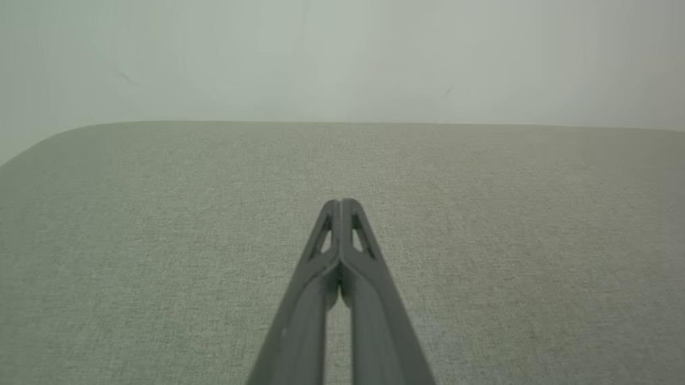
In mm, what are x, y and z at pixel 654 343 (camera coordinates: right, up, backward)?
(182, -89, -194)

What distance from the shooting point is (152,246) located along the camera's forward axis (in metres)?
0.229

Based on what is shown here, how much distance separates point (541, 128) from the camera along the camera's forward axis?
0.456 metres

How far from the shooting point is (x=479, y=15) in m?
0.518

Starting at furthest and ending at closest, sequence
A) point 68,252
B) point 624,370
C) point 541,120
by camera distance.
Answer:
point 541,120 > point 68,252 > point 624,370

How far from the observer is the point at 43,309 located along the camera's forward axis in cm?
18.7

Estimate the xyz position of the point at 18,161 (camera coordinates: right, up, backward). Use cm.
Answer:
(-35.3, 3.3, -33.6)

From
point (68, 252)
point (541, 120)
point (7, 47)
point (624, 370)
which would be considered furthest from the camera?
point (541, 120)

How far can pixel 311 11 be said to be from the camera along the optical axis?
0.490 m

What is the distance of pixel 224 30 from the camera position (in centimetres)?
49.1

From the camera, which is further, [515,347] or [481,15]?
[481,15]

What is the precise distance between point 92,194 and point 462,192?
322 millimetres

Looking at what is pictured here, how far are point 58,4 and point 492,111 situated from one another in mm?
723

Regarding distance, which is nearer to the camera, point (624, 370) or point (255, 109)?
point (624, 370)

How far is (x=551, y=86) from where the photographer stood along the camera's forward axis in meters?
0.593

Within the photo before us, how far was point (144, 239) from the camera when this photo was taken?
0.234 m

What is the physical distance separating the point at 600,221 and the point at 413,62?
1.230 ft

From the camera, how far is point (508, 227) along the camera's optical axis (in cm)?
26.2

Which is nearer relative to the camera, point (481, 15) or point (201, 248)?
point (201, 248)

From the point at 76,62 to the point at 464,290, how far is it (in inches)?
24.67

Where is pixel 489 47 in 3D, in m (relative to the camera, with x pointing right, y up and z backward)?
(0.244, 0.241, -0.546)

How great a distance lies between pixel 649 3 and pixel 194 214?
0.765m

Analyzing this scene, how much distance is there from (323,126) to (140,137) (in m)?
0.215
